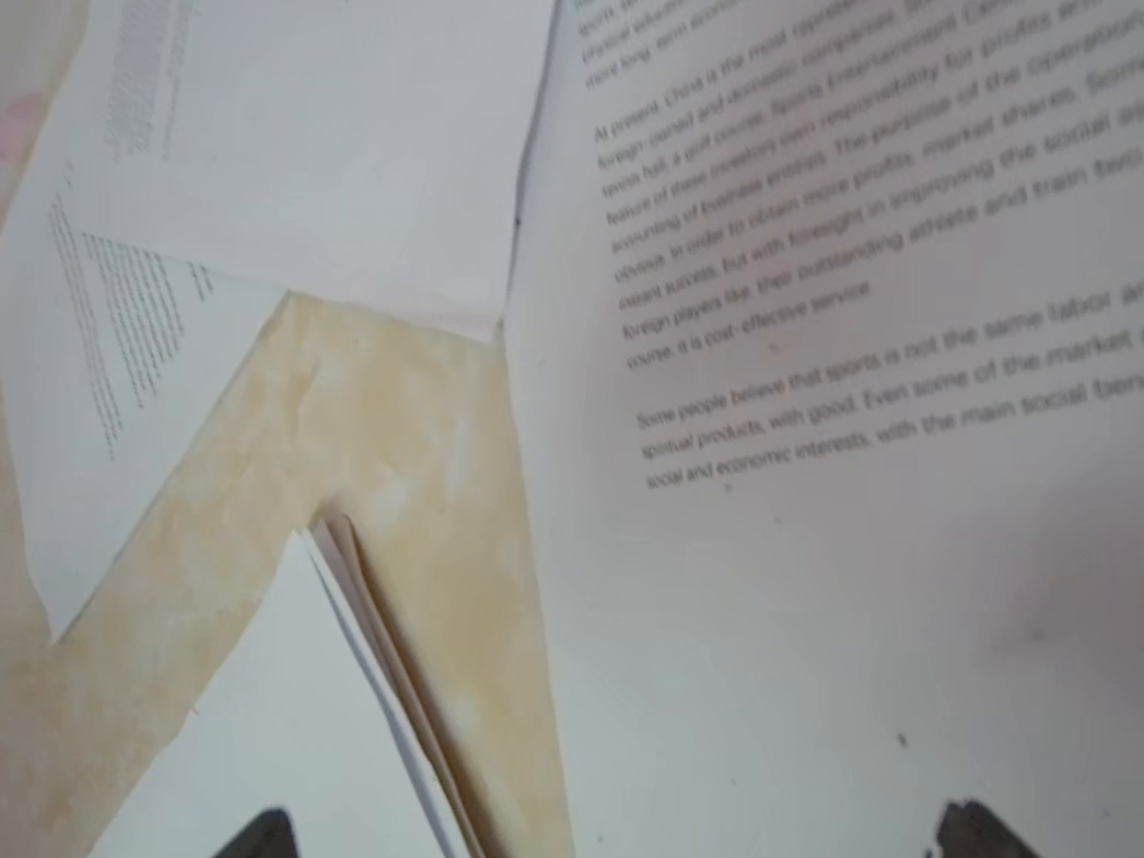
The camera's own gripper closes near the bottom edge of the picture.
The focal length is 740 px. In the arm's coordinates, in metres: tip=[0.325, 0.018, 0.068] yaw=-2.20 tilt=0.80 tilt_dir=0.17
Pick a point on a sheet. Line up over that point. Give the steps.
Sheet: at (1092, 320)
Where the gripper would land: (789, 723)
Offset right in the picture ~ 0.052 m
Offset up in the picture ~ 0.068 m
Picture right, in the arm's axes = (cos(yaw), sin(yaw)) = (cos(-2.20), sin(-2.20)) = (-0.589, -0.808)
Picture up, in the arm's axes = (-sin(yaw), cos(yaw)) = (0.808, -0.589)
Move = offset right * picture right + offset up * picture up = 0.052 * (-0.589, -0.808) + 0.068 * (0.808, -0.589) = (0.024, -0.082) m
Target = tip + move = (0.325, 0.018) + (0.024, -0.082) = (0.349, -0.064) m
Distance to move = sqrt(0.024**2 + (-0.082)**2) = 0.085 m
Lined up before moving (within 0.02 m)? 0.085 >= 0.02, so no
